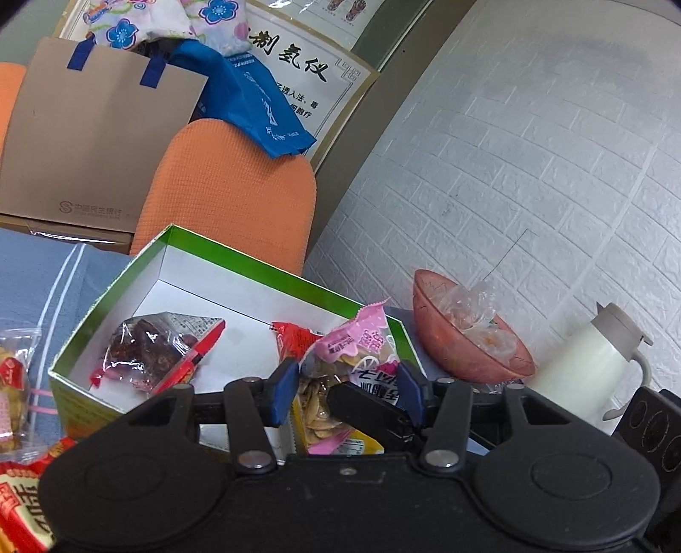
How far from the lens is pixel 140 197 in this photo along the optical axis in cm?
53.0

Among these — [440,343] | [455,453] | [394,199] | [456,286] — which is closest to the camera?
[455,453]

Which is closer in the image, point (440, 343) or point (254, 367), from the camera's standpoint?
point (254, 367)

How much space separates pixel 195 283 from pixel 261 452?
277 millimetres

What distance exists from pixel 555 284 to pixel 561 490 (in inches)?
23.04

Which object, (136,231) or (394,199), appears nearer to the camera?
(136,231)

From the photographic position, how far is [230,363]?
26.2 centimetres

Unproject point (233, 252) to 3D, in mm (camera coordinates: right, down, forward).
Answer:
(-113, -36, 287)

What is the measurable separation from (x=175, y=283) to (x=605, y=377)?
56.4 centimetres

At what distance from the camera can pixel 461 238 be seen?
0.69 m

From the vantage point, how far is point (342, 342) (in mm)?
147

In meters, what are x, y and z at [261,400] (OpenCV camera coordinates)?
(-0.030, 0.037, 0.099)

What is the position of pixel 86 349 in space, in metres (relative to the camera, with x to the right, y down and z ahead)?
(-0.159, 0.035, 0.138)

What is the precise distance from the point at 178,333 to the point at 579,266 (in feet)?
2.02

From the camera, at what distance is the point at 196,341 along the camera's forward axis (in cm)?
18.7

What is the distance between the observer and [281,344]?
12.09 inches

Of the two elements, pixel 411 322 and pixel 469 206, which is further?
pixel 469 206

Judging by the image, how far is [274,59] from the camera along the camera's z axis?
2.183 feet

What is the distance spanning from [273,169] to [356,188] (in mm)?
459

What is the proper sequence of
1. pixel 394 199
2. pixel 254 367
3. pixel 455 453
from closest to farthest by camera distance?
pixel 455 453 → pixel 254 367 → pixel 394 199

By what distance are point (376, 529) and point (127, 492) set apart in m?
0.05

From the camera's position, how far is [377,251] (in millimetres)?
885

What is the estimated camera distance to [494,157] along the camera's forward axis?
2.093ft
